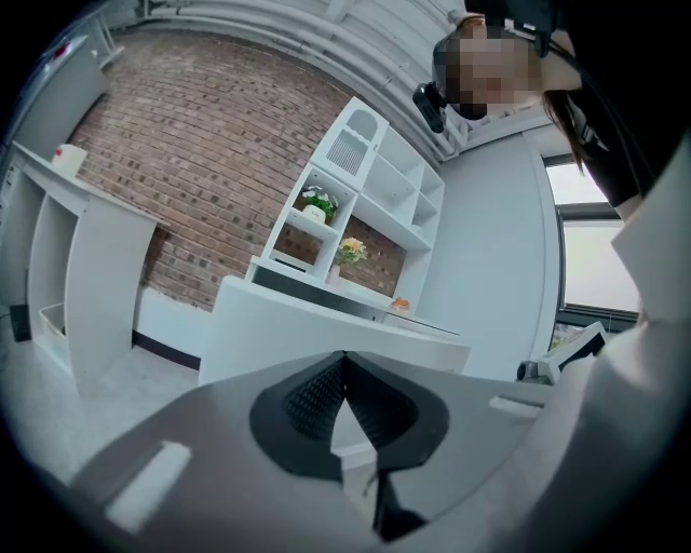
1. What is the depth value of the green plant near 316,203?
0.759 m.
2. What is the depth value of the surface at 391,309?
0.483 m.
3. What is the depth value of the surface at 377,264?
1.293 m.
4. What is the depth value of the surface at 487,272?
1.003 m.
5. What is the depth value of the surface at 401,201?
1.125 m.
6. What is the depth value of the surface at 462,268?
1.188 m.
